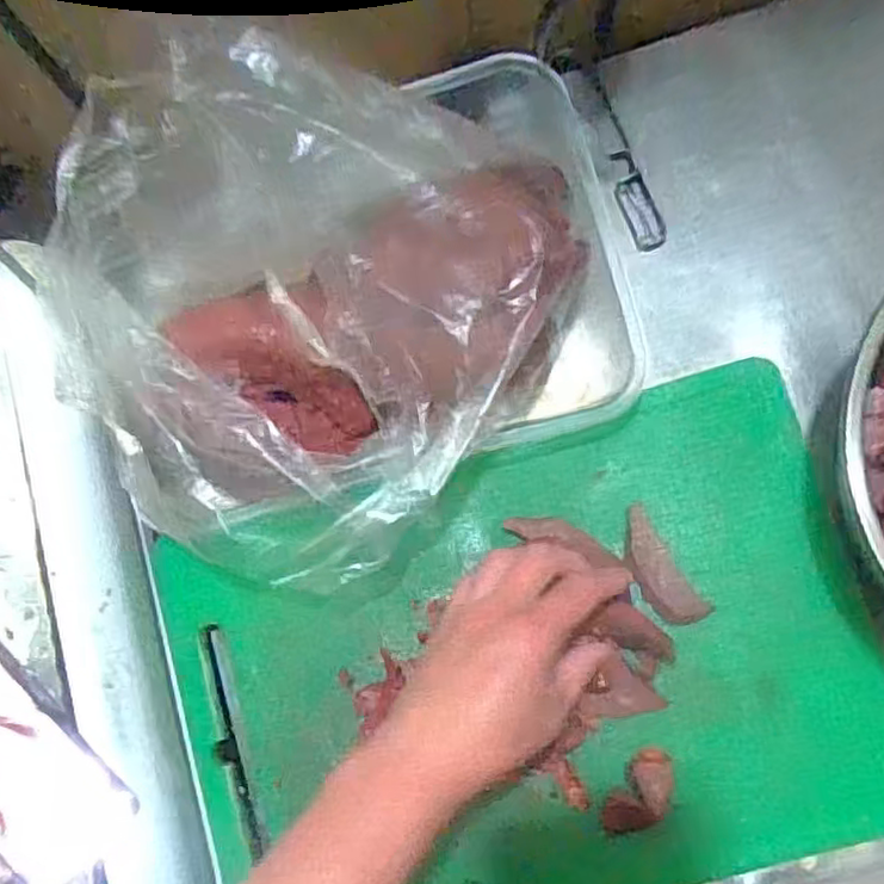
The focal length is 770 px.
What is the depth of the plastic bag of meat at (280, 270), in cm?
47.5
